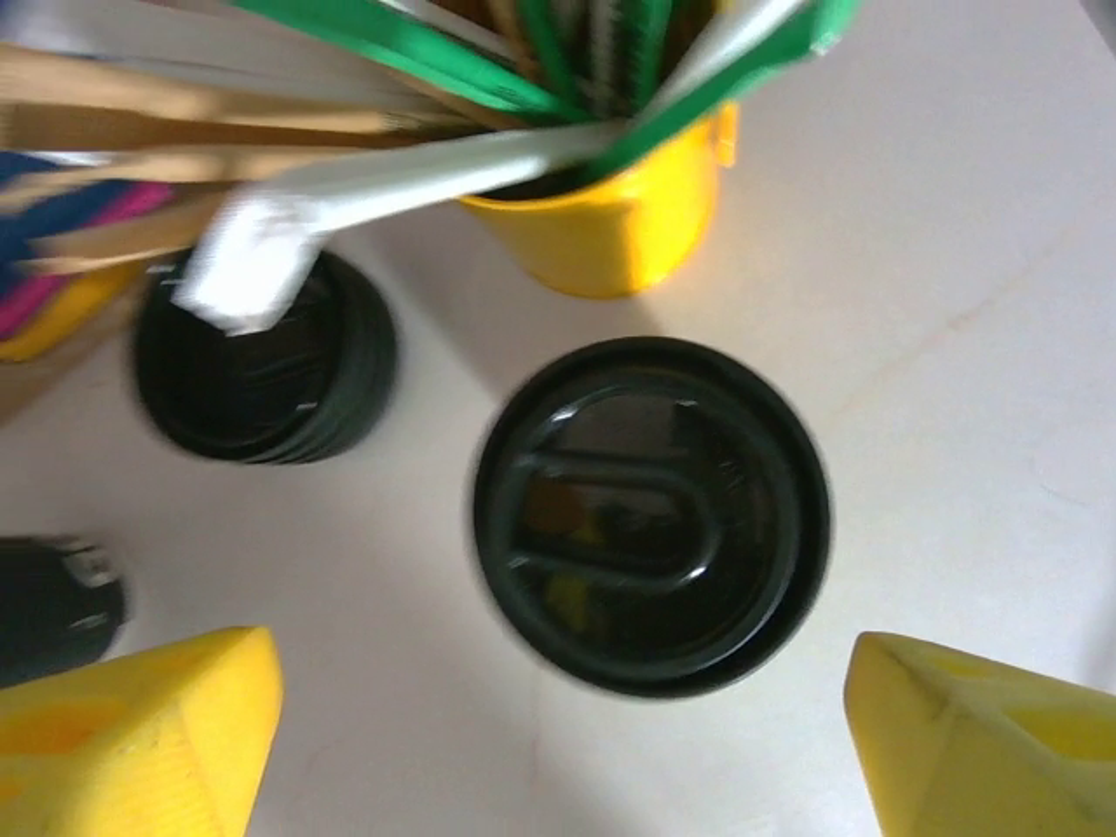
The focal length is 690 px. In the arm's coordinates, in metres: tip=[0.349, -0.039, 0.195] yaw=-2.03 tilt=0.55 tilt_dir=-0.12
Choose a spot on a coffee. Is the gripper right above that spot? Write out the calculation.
Coffee: pixel (649, 517)
Spot straight below the gripper: (620, 578)
Offset right in the image ≈ 0.006 m
Offset up in the image ≈ 0.013 m
Image right, in the arm's axes = (cos(yaw), sin(yaw)) = (cos(-2.03), sin(-2.03)) = (-0.443, -0.896)
Image up, in the arm's axes = (-sin(yaw), cos(yaw)) = (0.896, -0.443)
Move = offset right × image right + offset up × image up = 0.006 × (-0.443, -0.896) + 0.013 × (0.896, -0.443) = (0.009, -0.011) m
Target = tip + move = (0.349, -0.039) + (0.009, -0.011) = (0.358, -0.050) m
Distance to move = √(0.009² + (-0.011)²) = 0.014 m
Lined up (within 0.02 m)? 0.014 < 0.02, so yes
